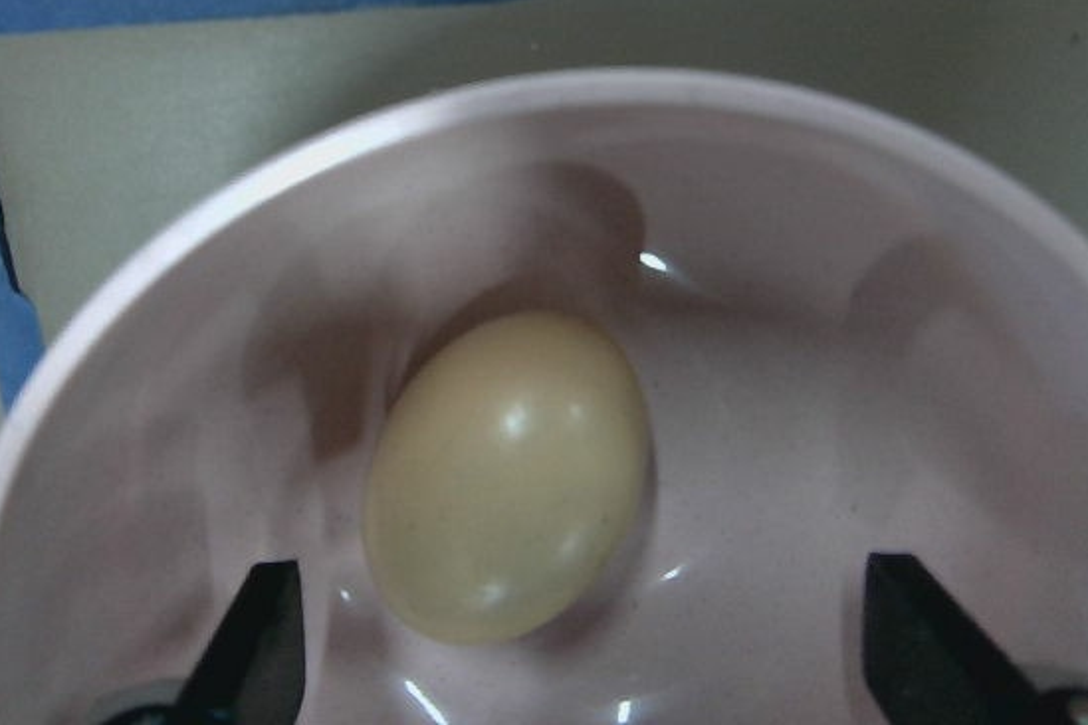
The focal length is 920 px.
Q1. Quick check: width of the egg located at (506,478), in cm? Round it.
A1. 4 cm.

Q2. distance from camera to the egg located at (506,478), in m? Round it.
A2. 0.14 m.

